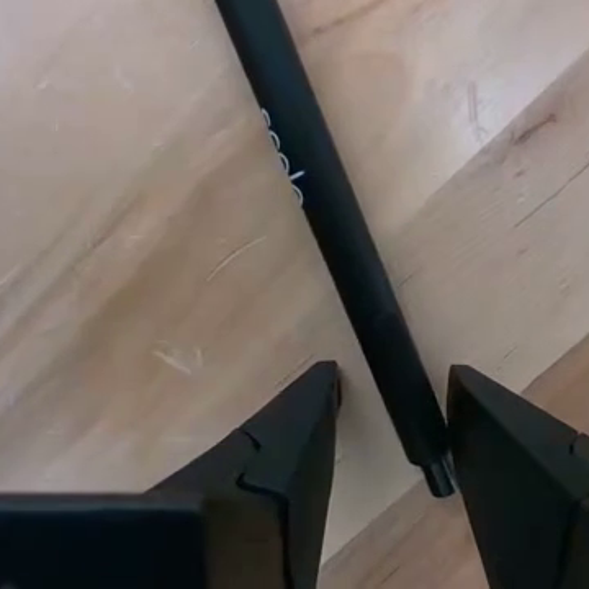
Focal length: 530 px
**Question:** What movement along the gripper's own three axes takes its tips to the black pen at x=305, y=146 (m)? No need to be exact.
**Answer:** Estimate: 0.02m to the left, 0.05m up and 0.00m back.

